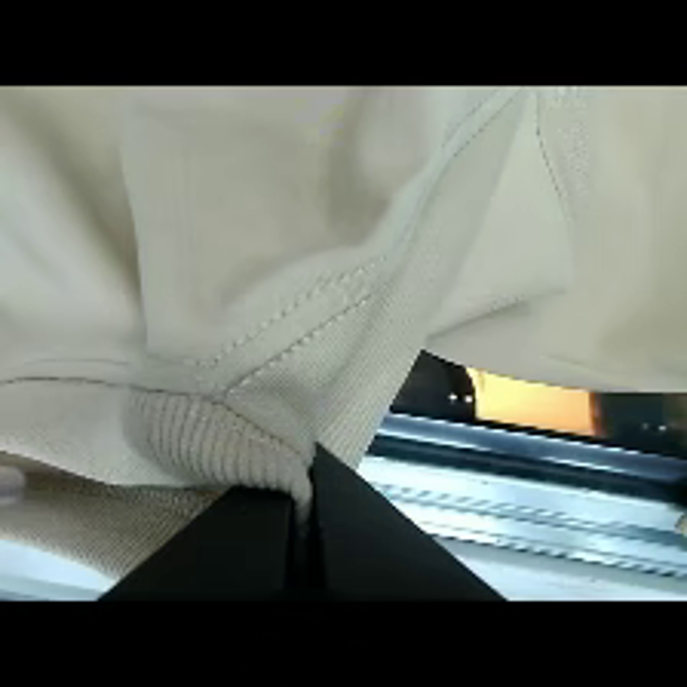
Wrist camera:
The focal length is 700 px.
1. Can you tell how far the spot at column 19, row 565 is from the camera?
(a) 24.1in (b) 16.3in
(b) 16.3in
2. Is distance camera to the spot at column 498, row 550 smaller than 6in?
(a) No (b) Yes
(a) No
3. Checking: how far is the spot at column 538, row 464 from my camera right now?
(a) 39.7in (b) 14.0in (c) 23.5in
(b) 14.0in
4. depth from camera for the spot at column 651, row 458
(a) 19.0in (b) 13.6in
(b) 13.6in
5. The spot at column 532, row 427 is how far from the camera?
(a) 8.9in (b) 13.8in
(b) 13.8in
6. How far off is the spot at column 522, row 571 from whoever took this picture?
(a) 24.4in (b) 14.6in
(b) 14.6in
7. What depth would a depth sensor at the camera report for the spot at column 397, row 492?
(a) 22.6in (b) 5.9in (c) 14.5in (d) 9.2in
(c) 14.5in
